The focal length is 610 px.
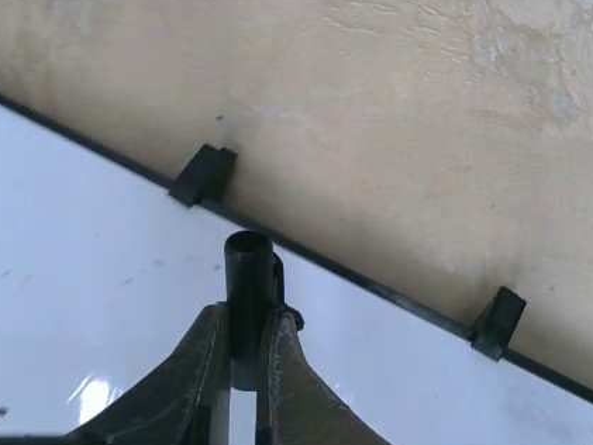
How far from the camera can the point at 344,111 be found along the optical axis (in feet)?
0.949

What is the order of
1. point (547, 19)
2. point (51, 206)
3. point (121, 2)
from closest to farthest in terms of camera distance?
point (547, 19) → point (51, 206) → point (121, 2)

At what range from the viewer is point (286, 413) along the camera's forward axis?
84mm

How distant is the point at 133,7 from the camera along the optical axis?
0.303 m

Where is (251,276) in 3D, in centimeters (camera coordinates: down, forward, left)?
(1.2, 13.4, 1.0)

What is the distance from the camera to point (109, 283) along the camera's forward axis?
27.3 centimetres

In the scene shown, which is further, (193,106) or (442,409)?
(193,106)

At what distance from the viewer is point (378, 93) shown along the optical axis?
283mm

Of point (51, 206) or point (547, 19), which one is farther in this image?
point (51, 206)

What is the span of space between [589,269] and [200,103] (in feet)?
0.661

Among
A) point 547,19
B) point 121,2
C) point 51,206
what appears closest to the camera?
point 547,19

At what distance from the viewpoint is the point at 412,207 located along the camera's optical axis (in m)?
0.291

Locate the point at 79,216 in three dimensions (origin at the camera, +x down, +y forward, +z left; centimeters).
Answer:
(-0.3, 28.1, 10.2)

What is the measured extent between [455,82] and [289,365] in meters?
0.205

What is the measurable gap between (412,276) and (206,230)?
10.3 centimetres

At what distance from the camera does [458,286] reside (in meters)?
0.294

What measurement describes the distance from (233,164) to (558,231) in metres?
0.156

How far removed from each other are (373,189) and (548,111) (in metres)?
0.084

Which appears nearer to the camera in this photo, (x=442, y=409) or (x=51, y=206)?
(x=442, y=409)

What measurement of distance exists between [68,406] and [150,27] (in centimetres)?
18.5

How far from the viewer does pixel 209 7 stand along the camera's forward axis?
0.963 feet

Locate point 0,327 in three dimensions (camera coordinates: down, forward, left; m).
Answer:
(0.047, 0.267, 0.133)

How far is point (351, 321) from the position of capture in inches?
10.61
